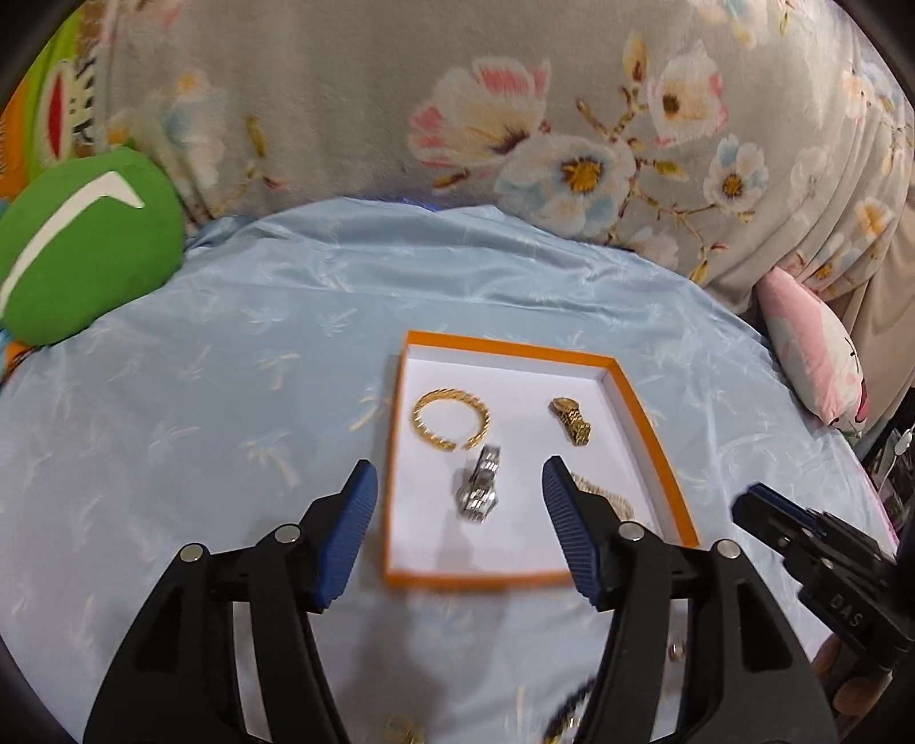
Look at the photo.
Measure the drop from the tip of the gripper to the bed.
~9.3 cm

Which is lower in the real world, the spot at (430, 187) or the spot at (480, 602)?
the spot at (480, 602)

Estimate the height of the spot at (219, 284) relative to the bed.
~1.7 cm

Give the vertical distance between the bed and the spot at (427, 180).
~11.2 cm

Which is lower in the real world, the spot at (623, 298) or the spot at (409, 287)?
the spot at (409, 287)

